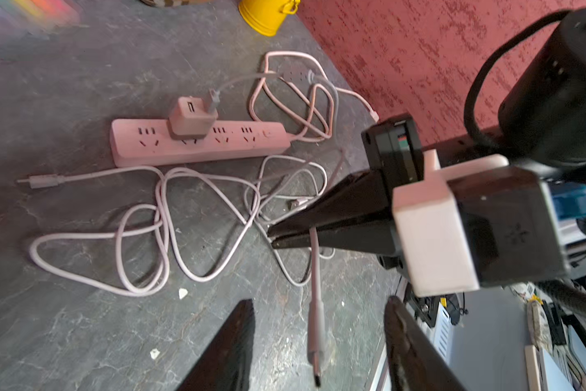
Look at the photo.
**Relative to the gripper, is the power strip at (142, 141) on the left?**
yes

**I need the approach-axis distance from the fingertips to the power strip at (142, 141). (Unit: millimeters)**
It's 205 mm.

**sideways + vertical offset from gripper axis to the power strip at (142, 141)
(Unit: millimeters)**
Move 187 mm to the left and 33 mm down.

